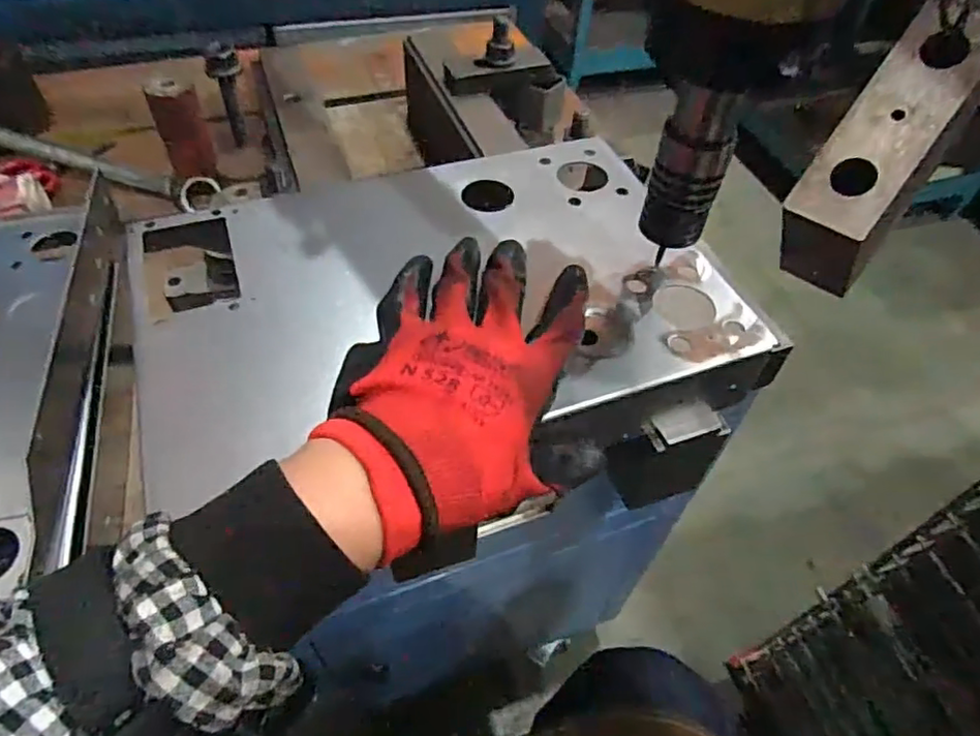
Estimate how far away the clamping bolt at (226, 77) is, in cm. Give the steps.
Endpoints: (210, 42), (244, 145)
True span ~ 8.5 cm
Span in the image = sqrt((244 - 210)**2 + (145 - 42)**2) = 108 px
Focal length ~ 630 px
Depth = focal length * true span / span in the image = 630 * 8.5 / 108 = 49.6 cm
